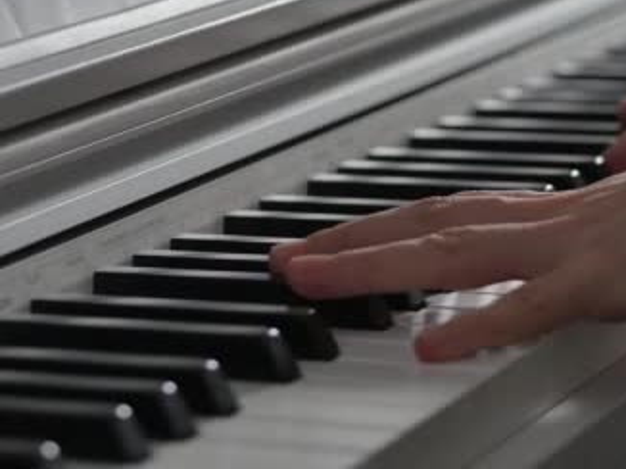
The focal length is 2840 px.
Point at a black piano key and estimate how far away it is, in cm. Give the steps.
Pixel: (285, 320)
Edge pixels: (35, 300), (331, 331)
Span in the image = √((331 - 35)² + (331 - 300)²) = 298 px
Actual span ≈ 8.5 cm
Distance = focal length × actual span / span in the image = 2840 × 8.5 / 298 = 81.0 cm
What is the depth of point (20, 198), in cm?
83.6
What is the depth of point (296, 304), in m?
0.835
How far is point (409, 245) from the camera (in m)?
0.827
